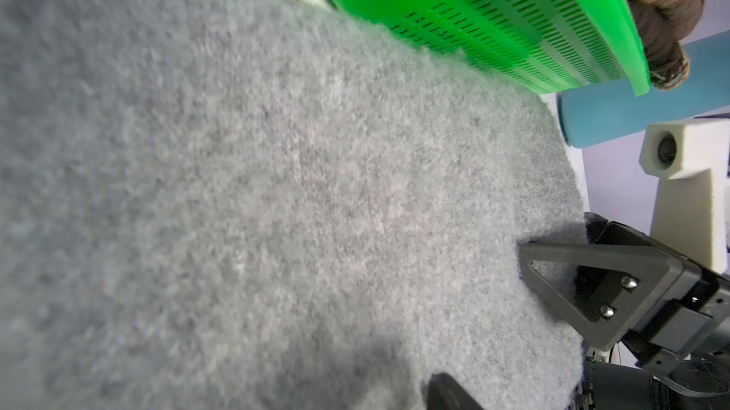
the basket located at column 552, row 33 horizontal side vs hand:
right
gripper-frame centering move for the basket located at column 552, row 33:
11.1 cm to the right, then 10.6 cm up
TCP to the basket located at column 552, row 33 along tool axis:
10.5 cm
